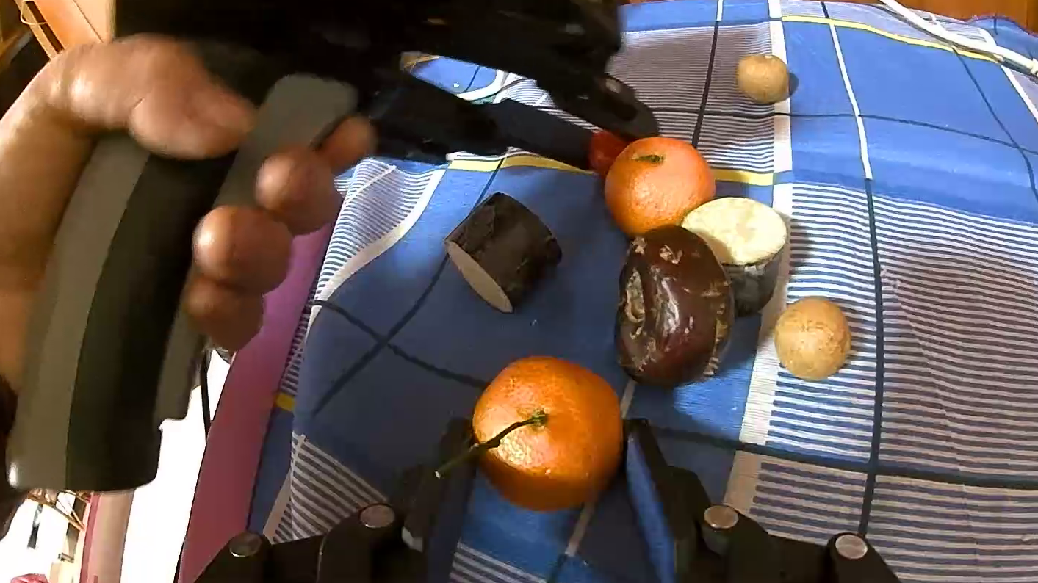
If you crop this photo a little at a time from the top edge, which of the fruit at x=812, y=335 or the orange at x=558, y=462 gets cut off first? the fruit
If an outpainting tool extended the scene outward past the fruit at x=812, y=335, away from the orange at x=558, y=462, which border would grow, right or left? right
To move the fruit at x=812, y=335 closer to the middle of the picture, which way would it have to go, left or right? left
